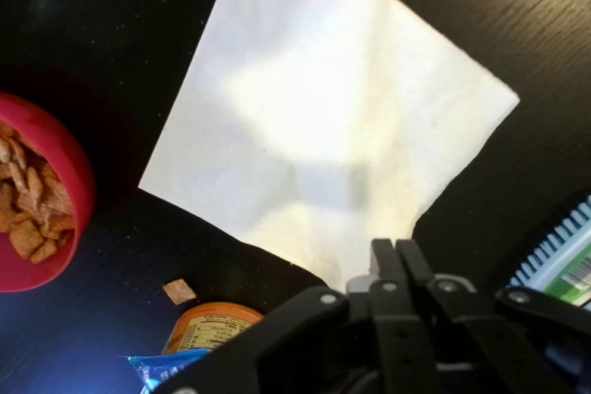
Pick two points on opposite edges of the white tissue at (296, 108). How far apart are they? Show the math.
True span ≈ 16.4 cm
Edge pixels: (195, 55), (445, 186)
Apparent span = √((445 − 195)² + (186 − 55)²) = 282 px
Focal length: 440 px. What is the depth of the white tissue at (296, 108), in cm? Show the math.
Distance = focal length × true span / apparent span = 440 × 16.4 / 282 = 25.6 cm
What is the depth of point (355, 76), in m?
0.238
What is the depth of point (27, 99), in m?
0.253
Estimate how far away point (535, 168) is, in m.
0.260
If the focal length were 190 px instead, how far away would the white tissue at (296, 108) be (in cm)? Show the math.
Distance = focal length × true span / apparent span = 190 × 16.4 / 282 = 11.0 cm
